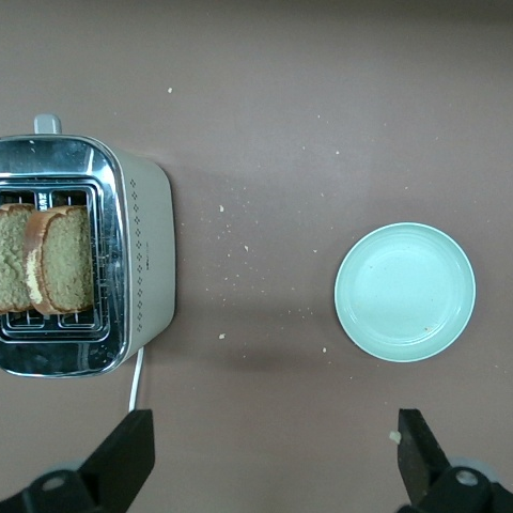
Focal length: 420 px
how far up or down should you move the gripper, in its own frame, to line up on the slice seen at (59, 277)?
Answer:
In the gripper's frame, the vertical correction needed to align with the slice seen at (59, 277) is 2.7cm up.
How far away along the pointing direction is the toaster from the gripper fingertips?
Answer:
For the fingertips to be even with the toaster, the arm must advance 24.7cm.
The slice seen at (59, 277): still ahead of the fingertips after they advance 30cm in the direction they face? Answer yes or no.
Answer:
No
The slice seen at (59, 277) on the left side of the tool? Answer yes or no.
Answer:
Yes
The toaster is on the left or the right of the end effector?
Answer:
Aligning the TCP with the toaster requires a shift to the left.
